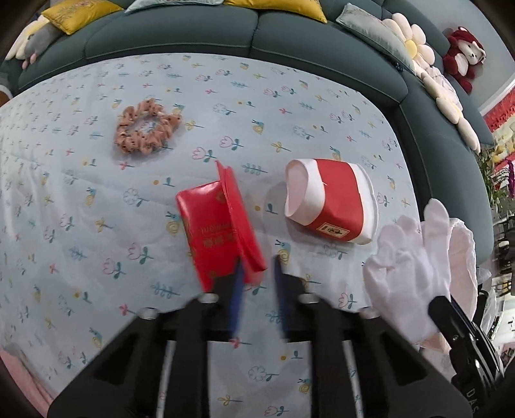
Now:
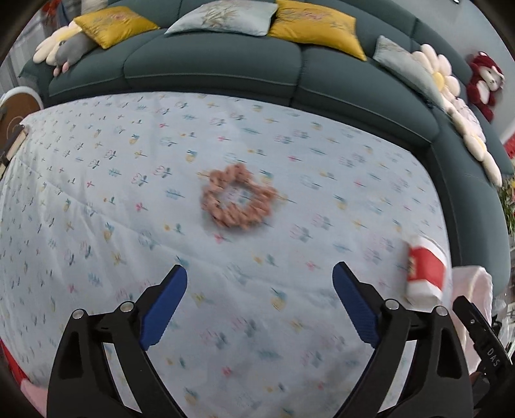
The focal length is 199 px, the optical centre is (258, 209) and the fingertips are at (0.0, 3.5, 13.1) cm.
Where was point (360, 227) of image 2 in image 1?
[280, 149]
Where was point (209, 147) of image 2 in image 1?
[133, 94]
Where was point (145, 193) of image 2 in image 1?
[75, 139]
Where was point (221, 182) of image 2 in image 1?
[132, 117]
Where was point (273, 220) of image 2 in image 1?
[175, 143]
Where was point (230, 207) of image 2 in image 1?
[133, 134]
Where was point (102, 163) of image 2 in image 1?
[49, 126]
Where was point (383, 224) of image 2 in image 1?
[313, 149]
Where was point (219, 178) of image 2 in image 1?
[130, 113]
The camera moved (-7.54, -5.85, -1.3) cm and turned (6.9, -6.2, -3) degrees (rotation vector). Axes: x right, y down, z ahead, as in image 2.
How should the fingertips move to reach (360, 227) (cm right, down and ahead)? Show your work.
Match in image 1: (280, 149)
Lens distortion: too large to triangulate
Depth: about 22.0 cm
Right of the camera: about 12.6 cm
Down from the camera: about 2.2 cm
Offset = (right, down, depth) - fingertips = (12.6, 2.2, 22.0) - (0.0, 3.5, 13.1) = (12.6, -1.3, 8.9) cm
If I closed now, would that point be between the fingertips? no
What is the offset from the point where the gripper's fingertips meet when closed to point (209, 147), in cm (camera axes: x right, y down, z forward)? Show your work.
Match in image 1: (133, 94)
Lens distortion: too large to triangulate
Depth: about 24.1 cm
Right of the camera: about -6.2 cm
Down from the camera: about -7.9 cm
Offset = (right, down, depth) - fingertips = (-6.2, -7.9, 24.1) - (0.0, 3.5, 13.1) = (-6.2, -11.4, 11.0) cm
If I closed now, would that point be between the fingertips? no
